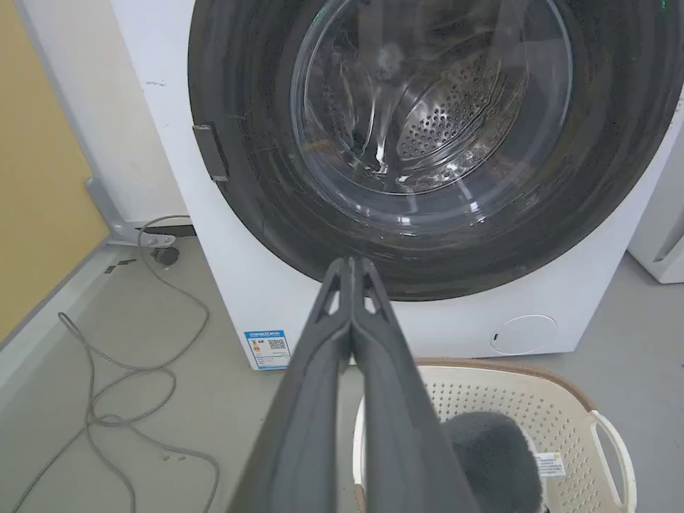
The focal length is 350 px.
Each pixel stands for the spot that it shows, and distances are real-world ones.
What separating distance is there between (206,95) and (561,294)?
0.560 m

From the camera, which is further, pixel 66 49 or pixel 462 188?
pixel 66 49

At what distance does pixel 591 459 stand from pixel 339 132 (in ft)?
1.652

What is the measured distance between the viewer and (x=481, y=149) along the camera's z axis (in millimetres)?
437

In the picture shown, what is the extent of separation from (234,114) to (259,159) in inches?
2.13

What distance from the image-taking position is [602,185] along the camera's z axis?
14.64 inches

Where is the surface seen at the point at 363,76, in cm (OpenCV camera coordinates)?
(2.4, -20.4, 38.6)

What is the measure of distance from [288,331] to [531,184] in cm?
42.9

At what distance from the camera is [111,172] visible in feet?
3.289

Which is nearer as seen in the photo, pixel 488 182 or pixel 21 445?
pixel 488 182

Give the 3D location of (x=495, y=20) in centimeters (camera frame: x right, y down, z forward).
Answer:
(15.9, -24.6, 34.0)

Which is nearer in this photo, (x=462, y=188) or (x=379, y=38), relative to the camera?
(x=379, y=38)

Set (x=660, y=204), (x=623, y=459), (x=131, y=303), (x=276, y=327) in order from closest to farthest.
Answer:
(x=623, y=459)
(x=276, y=327)
(x=660, y=204)
(x=131, y=303)

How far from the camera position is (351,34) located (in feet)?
1.155

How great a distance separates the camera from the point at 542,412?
1.592 ft

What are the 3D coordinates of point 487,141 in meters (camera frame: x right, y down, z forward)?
(0.186, -0.147, 0.432)

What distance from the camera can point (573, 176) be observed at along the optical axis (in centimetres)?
37.7

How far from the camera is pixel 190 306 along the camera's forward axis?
88.2 cm

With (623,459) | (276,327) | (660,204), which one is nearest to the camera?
(623,459)

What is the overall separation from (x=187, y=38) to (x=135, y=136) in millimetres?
736

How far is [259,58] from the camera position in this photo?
1.109ft

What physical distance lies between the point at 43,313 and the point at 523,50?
110.9 centimetres

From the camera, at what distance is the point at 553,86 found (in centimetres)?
36.0
